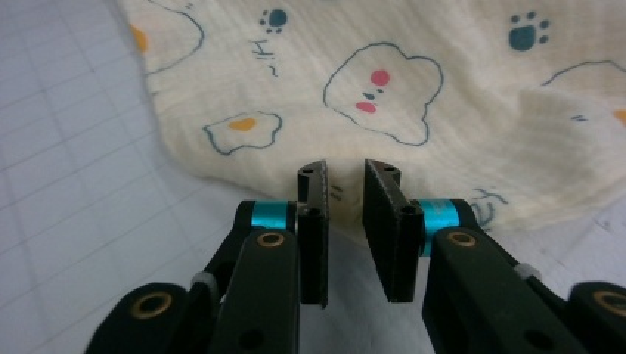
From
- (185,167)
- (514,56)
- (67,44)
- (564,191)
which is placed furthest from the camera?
(67,44)

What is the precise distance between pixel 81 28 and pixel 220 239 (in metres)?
0.161

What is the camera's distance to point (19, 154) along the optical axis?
0.136m

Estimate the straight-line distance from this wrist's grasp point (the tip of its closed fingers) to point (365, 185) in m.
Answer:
0.015

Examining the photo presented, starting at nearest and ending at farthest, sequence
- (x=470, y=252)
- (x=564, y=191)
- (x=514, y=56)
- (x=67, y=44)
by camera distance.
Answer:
(x=470, y=252)
(x=564, y=191)
(x=514, y=56)
(x=67, y=44)

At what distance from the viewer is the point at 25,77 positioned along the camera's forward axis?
0.529 feet

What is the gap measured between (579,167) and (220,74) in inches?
5.70

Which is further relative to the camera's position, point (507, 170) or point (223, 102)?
point (223, 102)

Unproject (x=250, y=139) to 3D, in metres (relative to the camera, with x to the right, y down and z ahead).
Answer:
(-0.022, -0.014, 0.116)

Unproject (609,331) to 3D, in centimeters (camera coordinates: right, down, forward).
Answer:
(4.4, 2.3, 4.8)

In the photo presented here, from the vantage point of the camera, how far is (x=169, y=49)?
159 millimetres

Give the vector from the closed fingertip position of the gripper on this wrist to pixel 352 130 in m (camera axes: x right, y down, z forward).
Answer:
(0.006, -0.026, 0.008)

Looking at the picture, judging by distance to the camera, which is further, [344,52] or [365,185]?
[344,52]

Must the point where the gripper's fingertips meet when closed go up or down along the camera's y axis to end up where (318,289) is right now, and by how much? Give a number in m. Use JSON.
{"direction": "down", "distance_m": 0.019}

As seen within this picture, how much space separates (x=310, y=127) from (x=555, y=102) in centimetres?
9.5

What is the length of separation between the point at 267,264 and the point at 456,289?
35mm

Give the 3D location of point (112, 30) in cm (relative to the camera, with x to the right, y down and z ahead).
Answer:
(-11.3, -8.4, 18.0)

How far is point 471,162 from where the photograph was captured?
0.113 m

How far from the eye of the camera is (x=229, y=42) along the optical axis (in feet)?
0.540

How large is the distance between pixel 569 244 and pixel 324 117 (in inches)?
3.51

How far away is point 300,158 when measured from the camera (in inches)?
4.28

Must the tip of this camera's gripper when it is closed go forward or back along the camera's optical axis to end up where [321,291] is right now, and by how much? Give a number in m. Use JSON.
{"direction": "back", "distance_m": 0.035}

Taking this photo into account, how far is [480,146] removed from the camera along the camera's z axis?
12.6cm

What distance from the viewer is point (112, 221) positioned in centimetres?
11.9

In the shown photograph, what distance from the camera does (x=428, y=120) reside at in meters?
0.137
